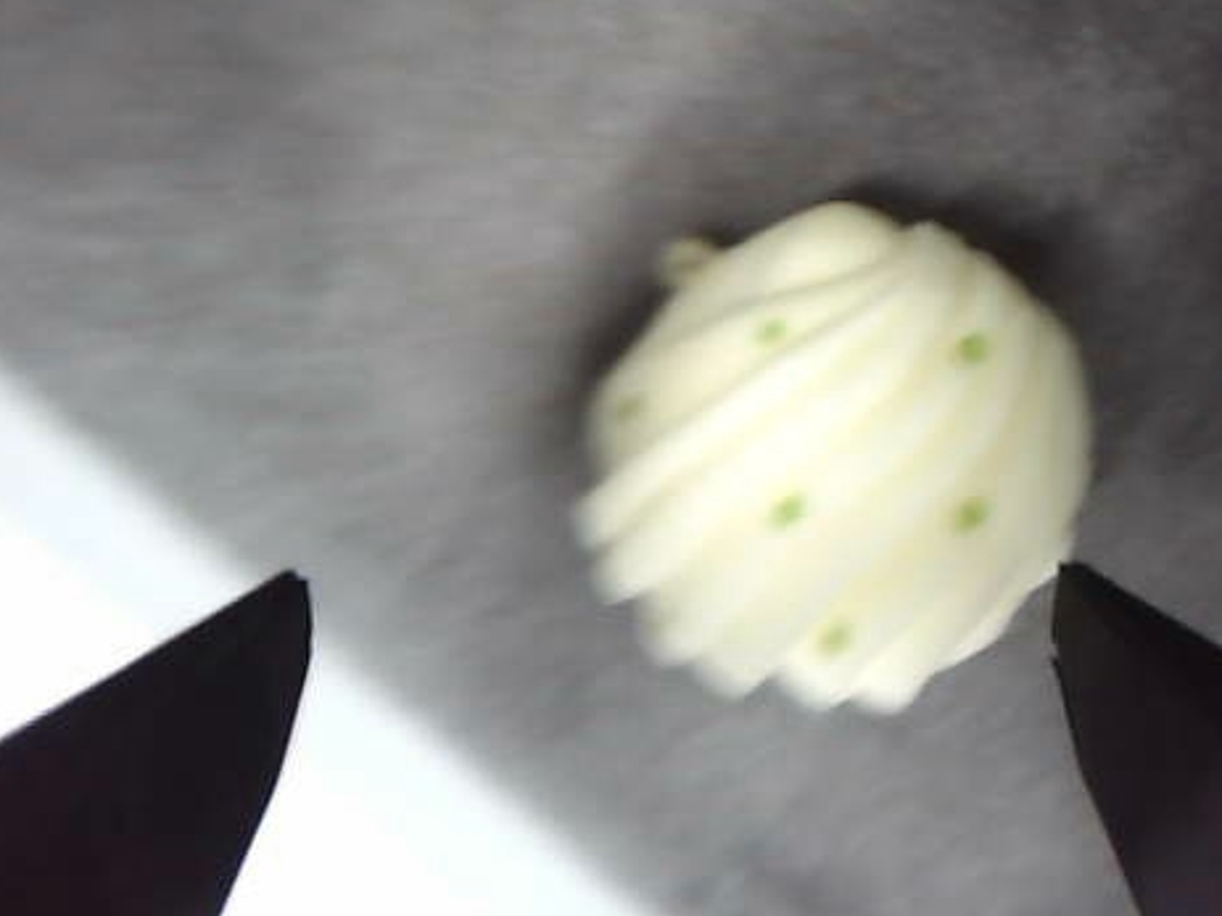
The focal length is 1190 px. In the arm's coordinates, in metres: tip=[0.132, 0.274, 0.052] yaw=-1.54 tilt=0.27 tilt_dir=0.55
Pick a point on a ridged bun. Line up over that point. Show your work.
Ridged bun: at (843, 455)
Going straight down, the gripper lands at: (693, 601)
Error right in the image ≈ 0.016 m
Error up in the image ≈ 0.017 m
Image right, in the arm's axes = (cos(yaw), sin(yaw)) = (cos(-1.54), sin(-1.54)) = (0.031, -1.000)
Image up, in the arm's axes = (-sin(yaw), cos(yaw)) = (1.000, 0.031)
Move = error right × image right + error up × image up = 0.016 × (0.031, -1.000) + 0.017 × (1.000, 0.031) = (0.017, -0.015) m
Target = tip + move = (0.132, 0.274) + (0.017, -0.015) = (0.149, 0.259) m
Length of the move = √(0.017² + (-0.015)²) = 0.023 m
Lined up to begin with (within 0.02 m)? 0.023 ≥ 0.02, so no
